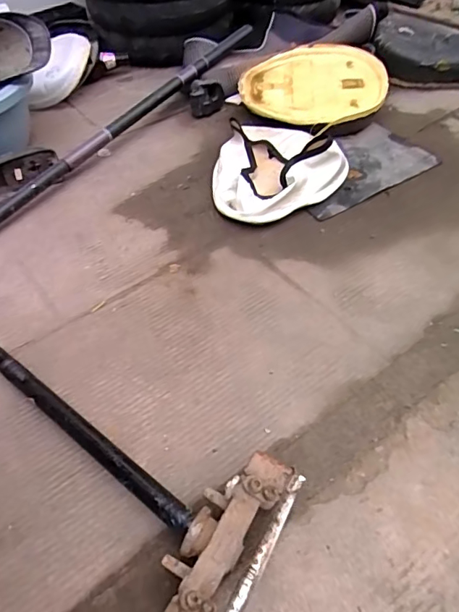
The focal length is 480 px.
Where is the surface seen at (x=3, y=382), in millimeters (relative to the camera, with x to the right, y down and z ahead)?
(-292, 99, 615)

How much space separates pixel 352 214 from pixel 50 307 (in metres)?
0.517

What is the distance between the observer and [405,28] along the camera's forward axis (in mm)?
1142

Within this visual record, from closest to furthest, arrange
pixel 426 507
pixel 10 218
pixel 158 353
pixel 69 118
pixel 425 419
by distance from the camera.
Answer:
pixel 426 507
pixel 425 419
pixel 158 353
pixel 10 218
pixel 69 118

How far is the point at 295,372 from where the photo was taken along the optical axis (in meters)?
0.612

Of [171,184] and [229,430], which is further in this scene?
[171,184]

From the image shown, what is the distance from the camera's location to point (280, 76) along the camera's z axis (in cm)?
102.6

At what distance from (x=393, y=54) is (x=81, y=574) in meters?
1.168

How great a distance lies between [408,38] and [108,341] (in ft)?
3.298

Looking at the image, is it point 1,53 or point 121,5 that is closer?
point 1,53

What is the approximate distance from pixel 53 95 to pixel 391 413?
956 mm

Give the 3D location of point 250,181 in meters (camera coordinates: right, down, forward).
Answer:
(0.038, -0.221, 0.844)

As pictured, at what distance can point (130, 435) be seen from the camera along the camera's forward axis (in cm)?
56.2

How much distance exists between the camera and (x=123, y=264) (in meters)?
0.753

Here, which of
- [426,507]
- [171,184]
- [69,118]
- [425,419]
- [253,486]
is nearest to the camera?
[253,486]

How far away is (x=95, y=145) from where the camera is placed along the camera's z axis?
911 mm

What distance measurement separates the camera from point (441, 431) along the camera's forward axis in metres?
0.550

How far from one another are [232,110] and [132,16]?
1.228 ft

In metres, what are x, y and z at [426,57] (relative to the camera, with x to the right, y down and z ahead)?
(0.448, -0.567, 1.086)

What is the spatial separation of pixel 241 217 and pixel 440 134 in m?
0.497

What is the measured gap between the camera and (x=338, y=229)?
79.4 cm

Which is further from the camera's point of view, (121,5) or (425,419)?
(121,5)

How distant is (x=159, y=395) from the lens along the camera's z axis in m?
0.597
